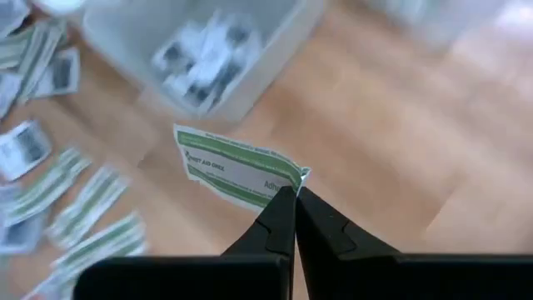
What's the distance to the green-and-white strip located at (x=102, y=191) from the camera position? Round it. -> 27 cm
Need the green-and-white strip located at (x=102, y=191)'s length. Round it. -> 9 cm
